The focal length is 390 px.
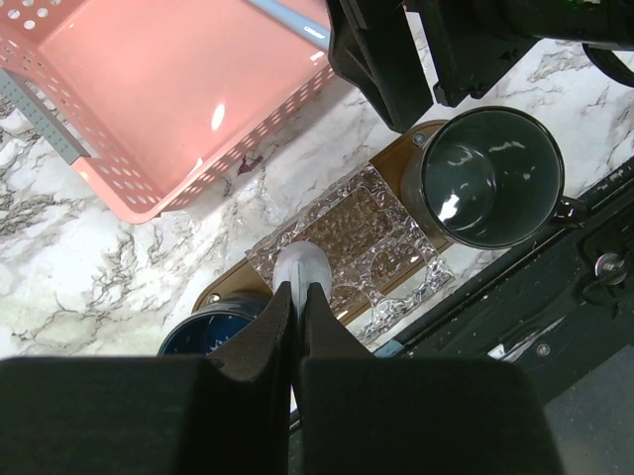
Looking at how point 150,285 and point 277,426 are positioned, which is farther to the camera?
point 150,285

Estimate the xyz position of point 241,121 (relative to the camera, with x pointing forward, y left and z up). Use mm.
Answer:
(347, 71, 109)

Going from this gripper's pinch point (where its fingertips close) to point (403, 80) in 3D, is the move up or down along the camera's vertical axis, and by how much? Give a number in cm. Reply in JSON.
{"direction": "up", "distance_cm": 8.5}

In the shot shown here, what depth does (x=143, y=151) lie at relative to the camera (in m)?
0.347

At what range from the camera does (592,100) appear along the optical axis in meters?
0.352

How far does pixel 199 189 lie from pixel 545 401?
376mm

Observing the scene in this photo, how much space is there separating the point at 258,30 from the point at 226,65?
0.137 feet

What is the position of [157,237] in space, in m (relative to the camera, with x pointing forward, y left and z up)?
(0.356, 0.150, 0.004)

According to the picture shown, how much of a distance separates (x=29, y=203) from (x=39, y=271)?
6.4cm

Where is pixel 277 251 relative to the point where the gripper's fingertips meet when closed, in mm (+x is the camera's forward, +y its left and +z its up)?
(104, 21, 13)

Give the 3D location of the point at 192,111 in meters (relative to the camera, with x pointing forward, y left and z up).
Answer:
(0.346, 0.114, 0.117)

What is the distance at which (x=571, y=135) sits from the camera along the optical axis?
35.4 cm

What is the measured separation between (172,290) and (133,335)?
0.058 meters

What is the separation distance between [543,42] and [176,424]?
1.405 feet

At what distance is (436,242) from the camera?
1.081 ft

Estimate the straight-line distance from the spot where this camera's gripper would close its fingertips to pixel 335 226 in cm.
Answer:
10.7

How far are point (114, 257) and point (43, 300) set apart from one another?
0.080m

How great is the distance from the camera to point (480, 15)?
12.5 centimetres

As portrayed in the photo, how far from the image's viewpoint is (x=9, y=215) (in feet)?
1.158

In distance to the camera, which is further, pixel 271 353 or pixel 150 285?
pixel 150 285

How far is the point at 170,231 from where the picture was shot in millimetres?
356

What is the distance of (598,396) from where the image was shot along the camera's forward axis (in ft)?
1.213

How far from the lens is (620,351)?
0.367 metres

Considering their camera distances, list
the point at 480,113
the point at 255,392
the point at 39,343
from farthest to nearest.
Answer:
the point at 39,343
the point at 480,113
the point at 255,392

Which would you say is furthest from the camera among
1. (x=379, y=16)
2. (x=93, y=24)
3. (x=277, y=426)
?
(x=93, y=24)

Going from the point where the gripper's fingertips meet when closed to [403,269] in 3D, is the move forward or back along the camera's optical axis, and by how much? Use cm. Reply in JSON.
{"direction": "forward", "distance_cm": 10.5}

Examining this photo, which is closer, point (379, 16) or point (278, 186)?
point (379, 16)
